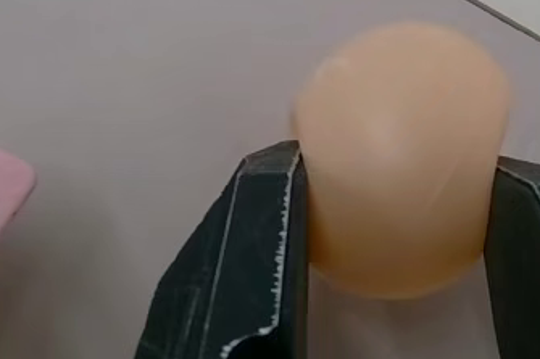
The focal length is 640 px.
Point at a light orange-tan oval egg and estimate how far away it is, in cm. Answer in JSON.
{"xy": [403, 113], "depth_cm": 8.6}
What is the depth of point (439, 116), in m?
0.086
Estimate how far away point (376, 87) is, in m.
0.088
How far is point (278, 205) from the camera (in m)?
0.072
